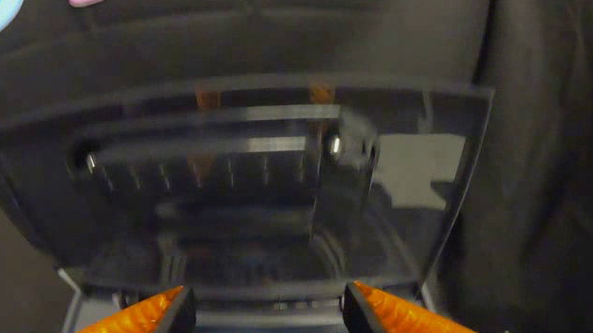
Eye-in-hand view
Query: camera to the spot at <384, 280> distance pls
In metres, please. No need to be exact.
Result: 0.25 metres
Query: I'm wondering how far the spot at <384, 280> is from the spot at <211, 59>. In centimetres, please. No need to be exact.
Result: 54 centimetres
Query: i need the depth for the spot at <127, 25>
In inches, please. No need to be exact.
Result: 19 inches
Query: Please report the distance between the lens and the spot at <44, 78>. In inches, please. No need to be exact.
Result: 19 inches
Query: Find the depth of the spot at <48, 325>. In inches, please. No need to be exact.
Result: 8 inches
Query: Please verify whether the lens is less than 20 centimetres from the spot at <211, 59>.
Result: no
